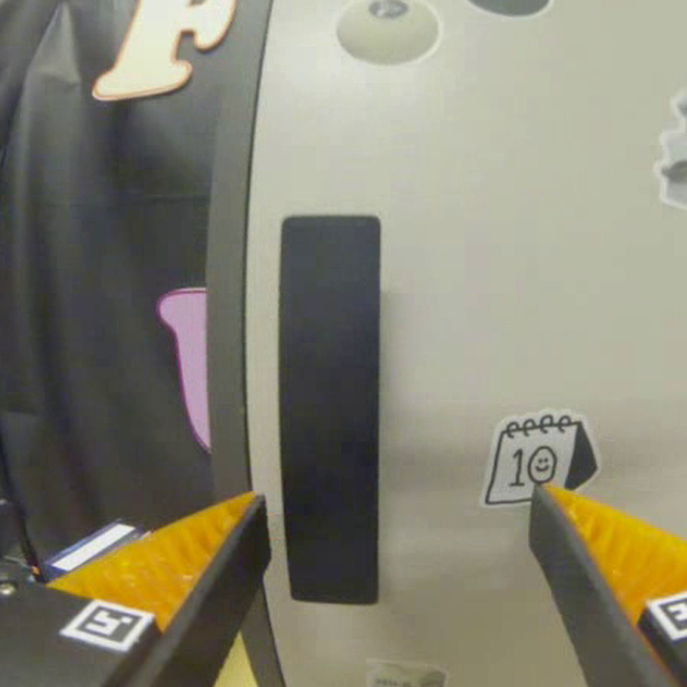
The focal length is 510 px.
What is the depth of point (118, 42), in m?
0.596
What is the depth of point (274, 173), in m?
0.163
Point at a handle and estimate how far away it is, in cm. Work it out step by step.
Pixel: (332, 247)
Endpoints: (280, 410), (377, 410)
Size in pixels = 377 - 280 = 97 px
Real size ≈ 3.0 cm
Distance from the camera = focal length × real size / size in pixels = 510 × 3.0 / 97 = 15.8 cm
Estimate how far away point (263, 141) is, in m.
0.164
